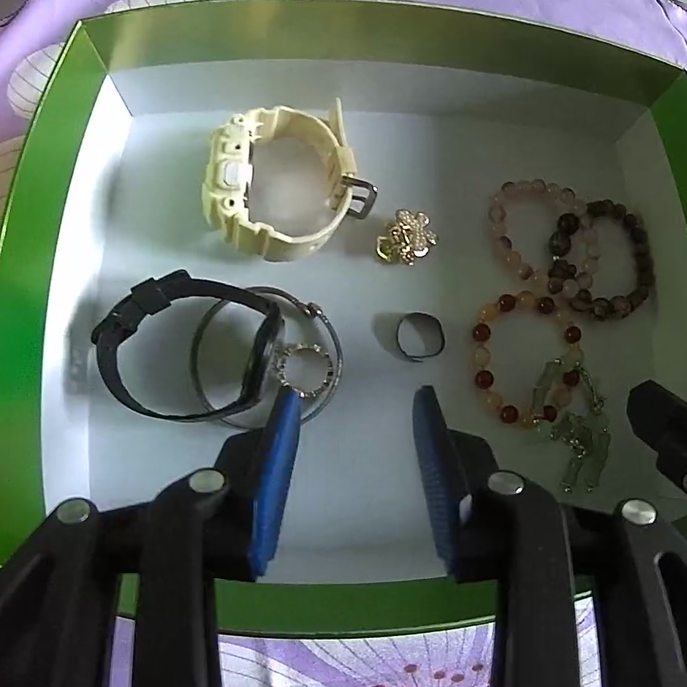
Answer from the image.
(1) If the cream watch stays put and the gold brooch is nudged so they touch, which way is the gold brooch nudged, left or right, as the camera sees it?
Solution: left
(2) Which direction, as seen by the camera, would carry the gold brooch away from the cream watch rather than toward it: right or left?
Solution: right
